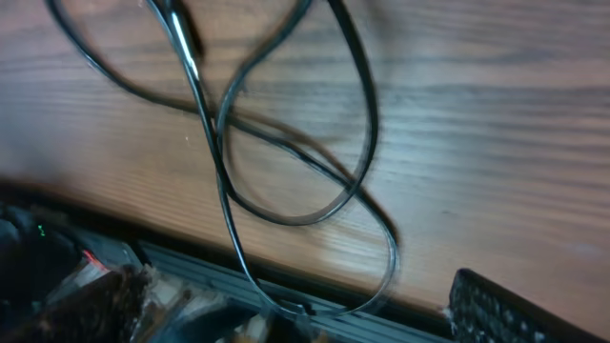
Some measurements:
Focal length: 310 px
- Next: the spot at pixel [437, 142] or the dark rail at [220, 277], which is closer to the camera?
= spot at pixel [437, 142]
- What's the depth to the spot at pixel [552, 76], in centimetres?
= 11.5
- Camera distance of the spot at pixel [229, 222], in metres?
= 0.246
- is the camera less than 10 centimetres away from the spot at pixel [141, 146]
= no
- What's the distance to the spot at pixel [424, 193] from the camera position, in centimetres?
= 17.1
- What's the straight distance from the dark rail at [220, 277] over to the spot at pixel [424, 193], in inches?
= 8.2
